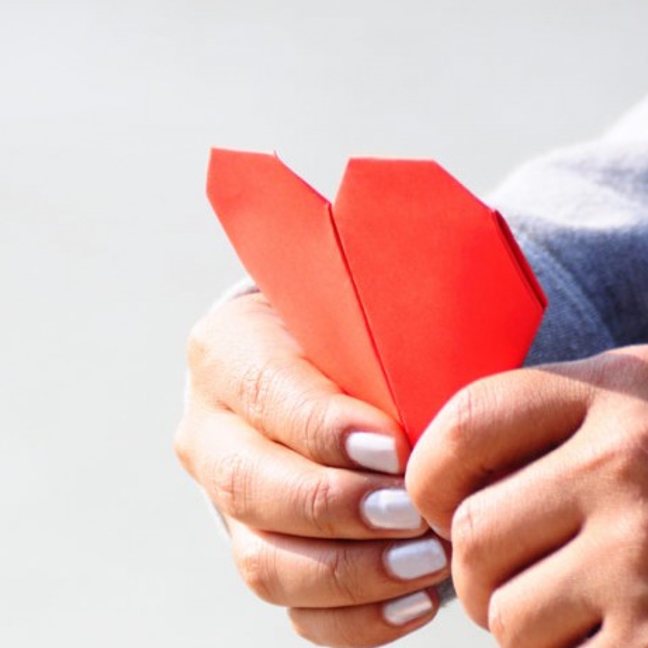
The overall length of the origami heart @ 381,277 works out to 7.6 centimetres.
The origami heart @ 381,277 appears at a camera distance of 43.9 centimetres.
